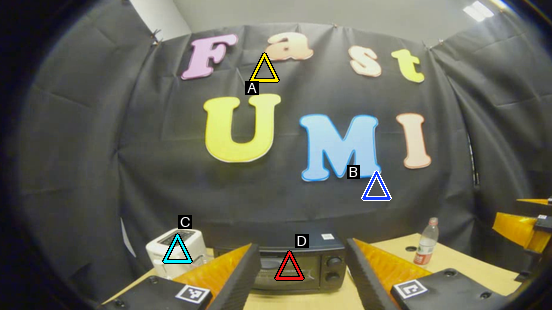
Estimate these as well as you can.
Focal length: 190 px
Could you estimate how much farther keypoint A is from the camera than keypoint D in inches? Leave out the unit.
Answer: 18.2
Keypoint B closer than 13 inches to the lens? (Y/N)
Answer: N.
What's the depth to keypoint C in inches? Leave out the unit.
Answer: 17.9
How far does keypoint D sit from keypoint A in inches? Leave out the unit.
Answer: 38.0
